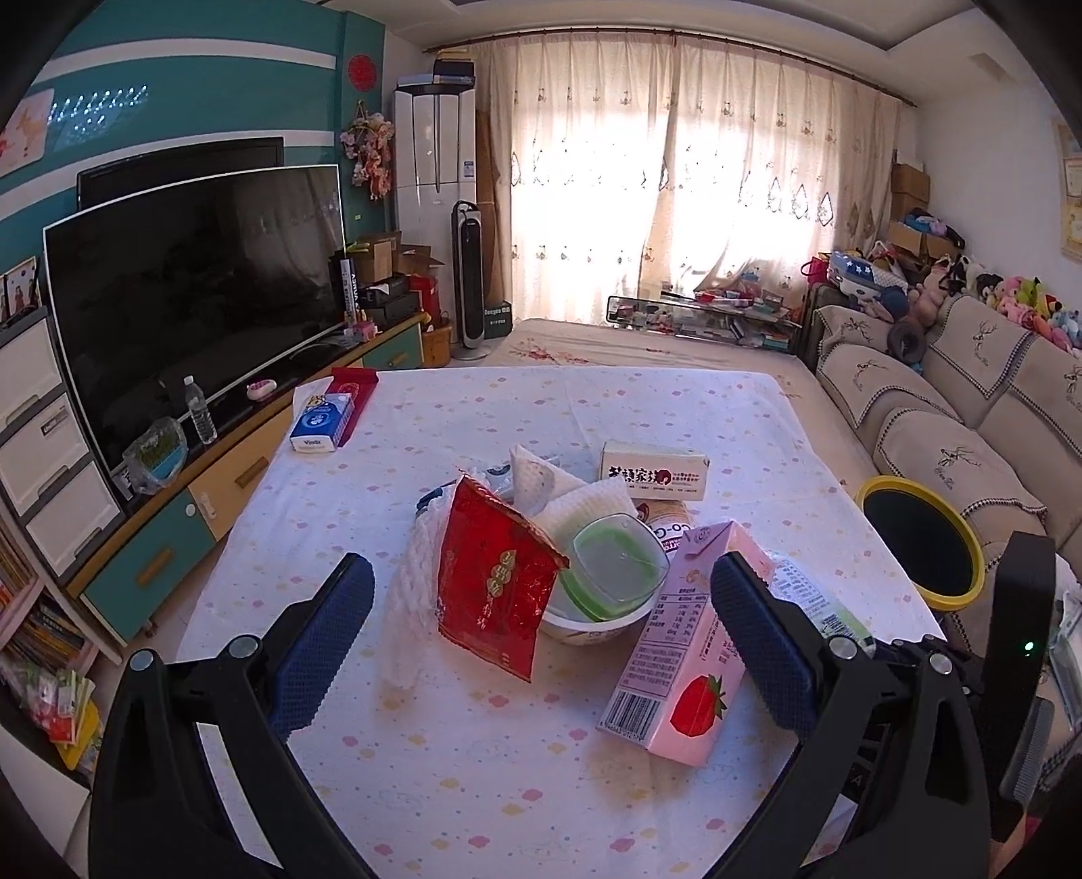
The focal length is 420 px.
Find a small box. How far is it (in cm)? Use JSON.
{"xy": [655, 471], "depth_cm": 26.5}
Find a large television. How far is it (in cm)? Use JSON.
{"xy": [204, 279], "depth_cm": 107.3}
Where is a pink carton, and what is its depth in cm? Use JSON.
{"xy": [677, 685], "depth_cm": 15.1}
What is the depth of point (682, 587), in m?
0.19
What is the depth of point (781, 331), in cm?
223.3
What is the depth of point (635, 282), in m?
2.68
